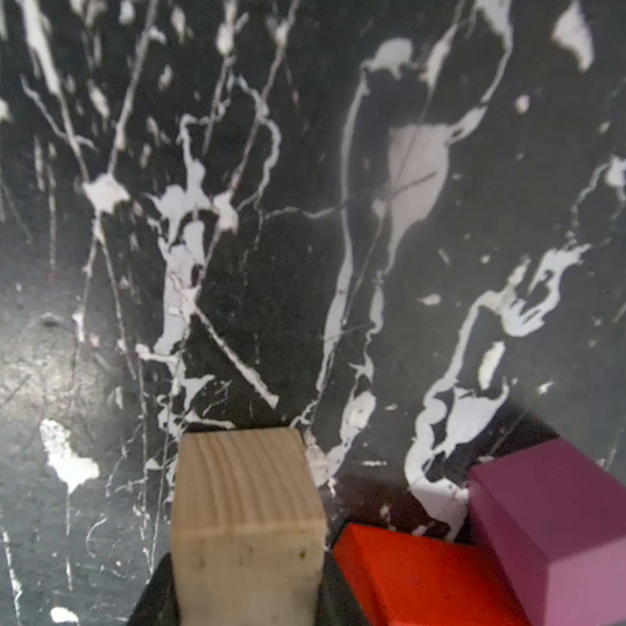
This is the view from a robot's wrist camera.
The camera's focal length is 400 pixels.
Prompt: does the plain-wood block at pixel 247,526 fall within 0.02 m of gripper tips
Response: No

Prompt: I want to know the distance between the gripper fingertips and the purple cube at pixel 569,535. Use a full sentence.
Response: From the fingertips, the distance to the purple cube at pixel 569,535 comes to 67 mm.

